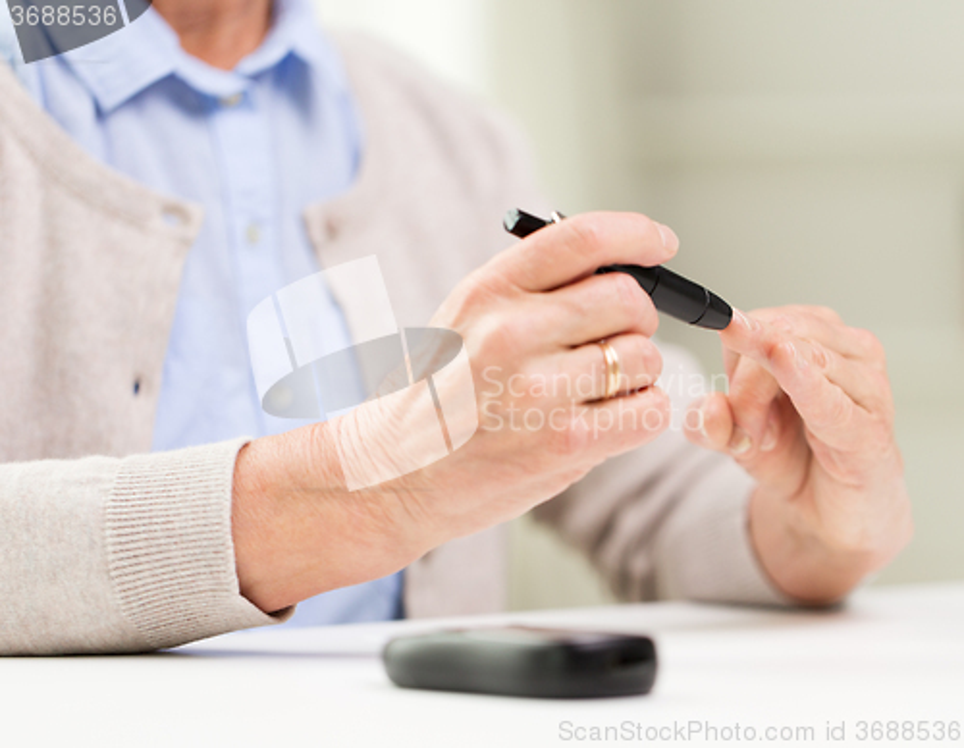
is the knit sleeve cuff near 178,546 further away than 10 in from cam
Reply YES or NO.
YES
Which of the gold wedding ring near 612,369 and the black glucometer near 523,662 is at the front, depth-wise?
the black glucometer
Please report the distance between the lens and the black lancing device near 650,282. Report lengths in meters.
0.526 m
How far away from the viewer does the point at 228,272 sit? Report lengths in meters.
0.671 m
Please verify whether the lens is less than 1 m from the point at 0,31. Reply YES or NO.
YES
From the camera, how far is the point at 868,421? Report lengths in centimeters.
58.1 cm
